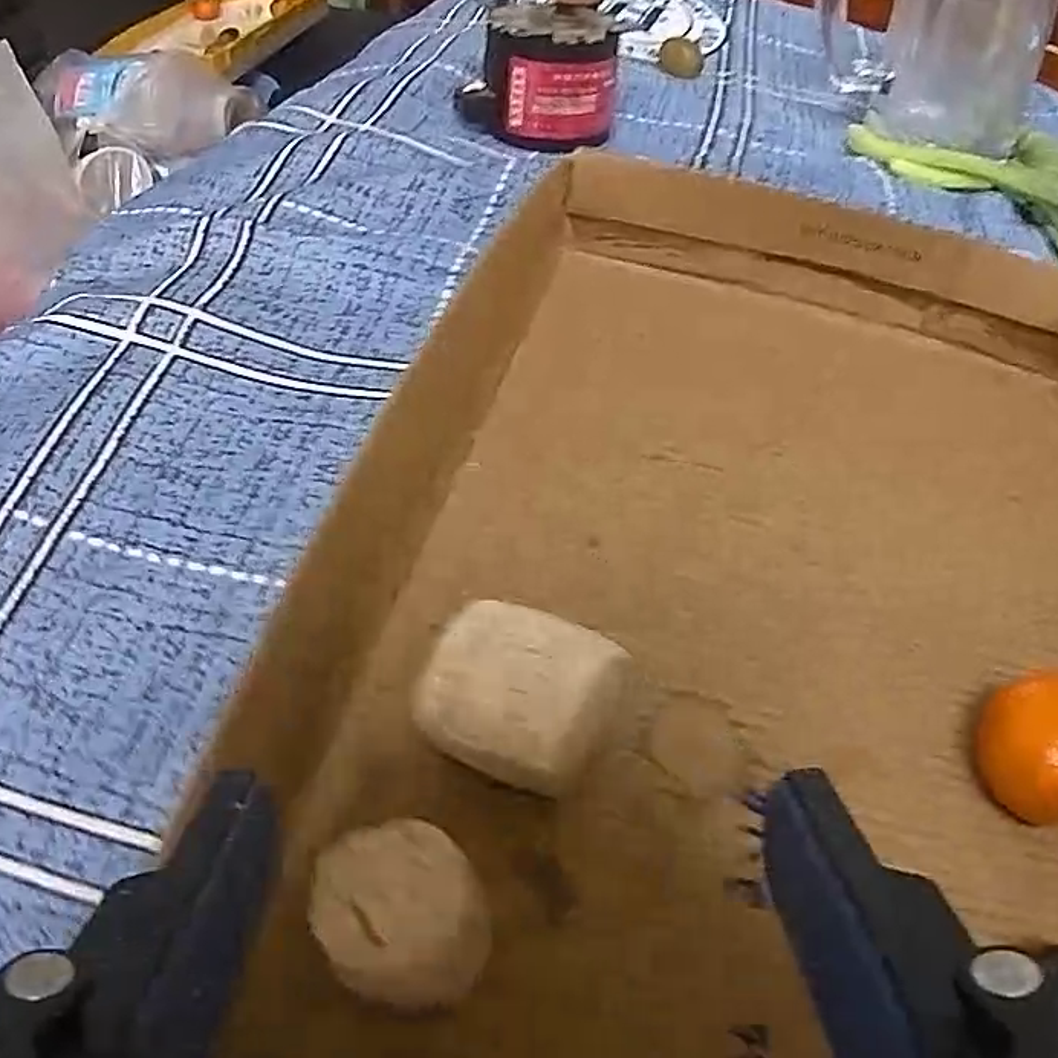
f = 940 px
Prompt: If x increases rightward in the image, is the image x of the beige chunk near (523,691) minus the image x of the tangerine near (1049,733) negative or positive?
Response: Negative

Prompt: Would a rightward swipe starting at the tangerine near (1049,733), as seen by the camera, head toward the beige chunk?
Response: No

